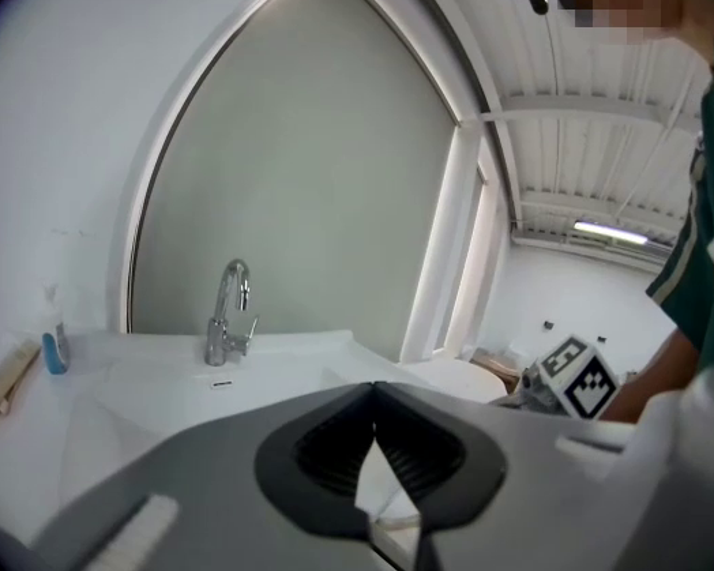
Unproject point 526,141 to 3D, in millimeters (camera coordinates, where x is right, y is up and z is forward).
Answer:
(1792, 1561, 1517)

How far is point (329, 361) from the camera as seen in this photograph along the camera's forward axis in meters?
0.636

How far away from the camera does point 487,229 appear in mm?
2102

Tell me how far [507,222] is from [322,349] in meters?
3.602

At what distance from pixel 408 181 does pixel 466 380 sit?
138.4 cm

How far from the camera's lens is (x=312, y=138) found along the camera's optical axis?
659mm

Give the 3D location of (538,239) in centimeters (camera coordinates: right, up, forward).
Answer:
(348.5, 90.5, 308.4)

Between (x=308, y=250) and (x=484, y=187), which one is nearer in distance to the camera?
(x=308, y=250)

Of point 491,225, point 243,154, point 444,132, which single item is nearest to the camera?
point 243,154

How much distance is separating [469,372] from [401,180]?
4.830 feet

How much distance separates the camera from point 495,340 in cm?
348.4

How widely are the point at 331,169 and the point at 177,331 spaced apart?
0.782 meters

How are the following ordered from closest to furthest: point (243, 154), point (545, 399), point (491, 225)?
1. point (545, 399)
2. point (243, 154)
3. point (491, 225)

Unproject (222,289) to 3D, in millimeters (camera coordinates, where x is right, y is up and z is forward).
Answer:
(-288, -8, 400)

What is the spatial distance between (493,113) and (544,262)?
3.258 m

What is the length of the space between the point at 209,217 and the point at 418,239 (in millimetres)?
1185

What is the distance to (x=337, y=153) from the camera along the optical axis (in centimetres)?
74.8

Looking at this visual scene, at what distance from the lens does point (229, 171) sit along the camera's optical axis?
0.512 meters

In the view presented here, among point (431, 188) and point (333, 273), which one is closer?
point (333, 273)

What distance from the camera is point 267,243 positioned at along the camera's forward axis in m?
0.654

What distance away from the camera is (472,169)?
4.544ft

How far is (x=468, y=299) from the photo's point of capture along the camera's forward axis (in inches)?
85.91

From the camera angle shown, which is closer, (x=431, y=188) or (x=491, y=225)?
(x=431, y=188)
